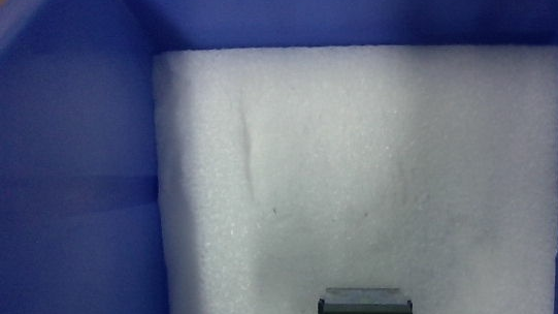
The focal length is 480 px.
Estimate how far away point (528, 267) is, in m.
0.207
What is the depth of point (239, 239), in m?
0.207
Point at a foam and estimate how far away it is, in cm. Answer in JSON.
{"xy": [322, 166], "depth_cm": 20.4}
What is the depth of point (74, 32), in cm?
14.7
